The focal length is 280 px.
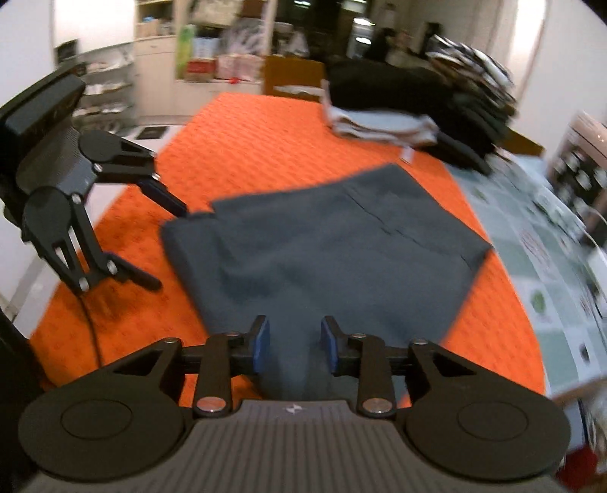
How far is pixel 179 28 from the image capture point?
1.67 metres

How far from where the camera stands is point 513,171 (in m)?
0.62

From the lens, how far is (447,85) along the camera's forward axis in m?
0.49

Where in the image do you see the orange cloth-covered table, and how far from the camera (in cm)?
(258, 152), 47.9 cm

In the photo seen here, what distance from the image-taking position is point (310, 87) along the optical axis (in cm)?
80.3

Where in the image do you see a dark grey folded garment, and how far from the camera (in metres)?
(334, 250), 0.287 metres

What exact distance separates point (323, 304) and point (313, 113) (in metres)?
0.60

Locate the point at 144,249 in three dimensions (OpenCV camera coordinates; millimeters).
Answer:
(-176, -6, 297)

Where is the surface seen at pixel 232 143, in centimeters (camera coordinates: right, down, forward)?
(-11.8, -20.8, 49.3)

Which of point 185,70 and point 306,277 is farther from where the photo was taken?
point 185,70

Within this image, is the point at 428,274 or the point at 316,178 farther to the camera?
the point at 316,178

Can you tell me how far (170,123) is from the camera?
89.24 inches

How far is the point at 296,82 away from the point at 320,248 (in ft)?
2.39

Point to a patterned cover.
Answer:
[539, 266]

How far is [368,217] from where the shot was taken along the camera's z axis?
1.123 ft

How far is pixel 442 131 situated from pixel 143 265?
0.67m

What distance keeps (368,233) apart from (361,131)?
348 mm

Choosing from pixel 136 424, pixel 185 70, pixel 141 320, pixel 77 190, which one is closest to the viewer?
pixel 136 424

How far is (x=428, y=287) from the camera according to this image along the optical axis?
0.869 feet

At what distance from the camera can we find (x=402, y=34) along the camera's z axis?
3.29 m
